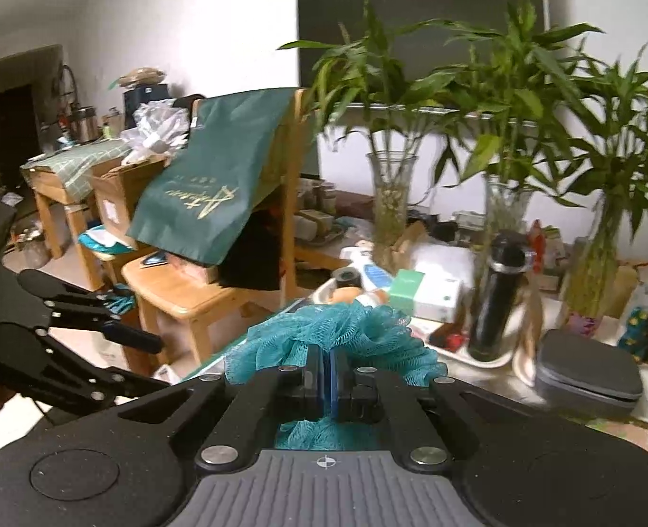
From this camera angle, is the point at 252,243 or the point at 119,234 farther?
the point at 119,234

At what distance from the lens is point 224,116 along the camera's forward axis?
3.398 feet

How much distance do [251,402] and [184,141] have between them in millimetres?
1235

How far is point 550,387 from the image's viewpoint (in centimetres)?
43.6

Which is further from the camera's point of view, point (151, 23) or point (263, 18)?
point (151, 23)

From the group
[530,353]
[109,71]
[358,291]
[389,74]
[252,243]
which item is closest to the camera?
[530,353]

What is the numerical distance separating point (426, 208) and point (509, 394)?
0.836 meters

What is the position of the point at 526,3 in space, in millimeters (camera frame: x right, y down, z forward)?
(301, -390, 360)

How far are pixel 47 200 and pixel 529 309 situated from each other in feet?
8.918

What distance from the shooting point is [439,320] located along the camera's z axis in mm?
620

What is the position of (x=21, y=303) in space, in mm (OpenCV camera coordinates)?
(-219, 28, 187)

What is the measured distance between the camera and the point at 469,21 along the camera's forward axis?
2.820 feet

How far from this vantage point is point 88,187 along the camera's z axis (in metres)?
1.238

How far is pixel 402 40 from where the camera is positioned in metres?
1.039

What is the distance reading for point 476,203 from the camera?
114.7 cm

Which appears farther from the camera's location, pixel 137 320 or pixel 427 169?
pixel 427 169

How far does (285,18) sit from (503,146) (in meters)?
1.182

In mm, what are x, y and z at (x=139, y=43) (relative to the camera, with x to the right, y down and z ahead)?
(-1269, -1518, 1861)

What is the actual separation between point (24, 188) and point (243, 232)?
305.8 centimetres

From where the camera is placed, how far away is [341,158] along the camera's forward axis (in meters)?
1.417

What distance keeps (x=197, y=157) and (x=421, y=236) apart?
70.9 centimetres

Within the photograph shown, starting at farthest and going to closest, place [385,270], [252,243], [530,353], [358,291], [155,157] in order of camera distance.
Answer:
[155,157] > [252,243] > [385,270] > [358,291] > [530,353]

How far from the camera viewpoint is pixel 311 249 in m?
1.179
